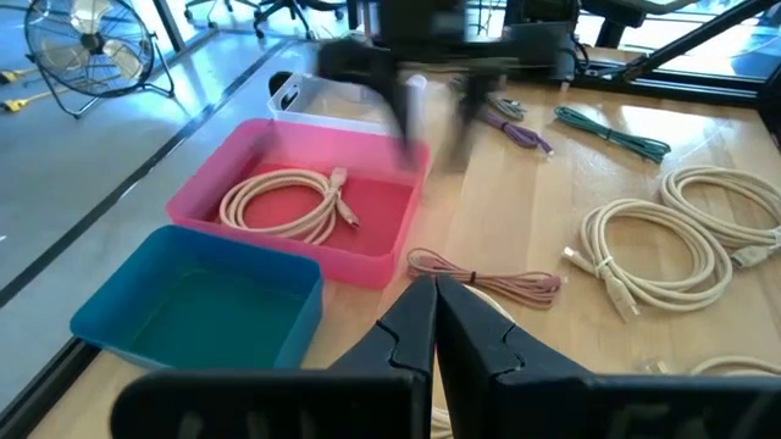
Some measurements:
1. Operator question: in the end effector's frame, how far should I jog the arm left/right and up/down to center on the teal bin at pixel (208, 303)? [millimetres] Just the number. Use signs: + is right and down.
[-205, 162]
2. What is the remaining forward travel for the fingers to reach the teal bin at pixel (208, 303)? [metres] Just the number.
0.258
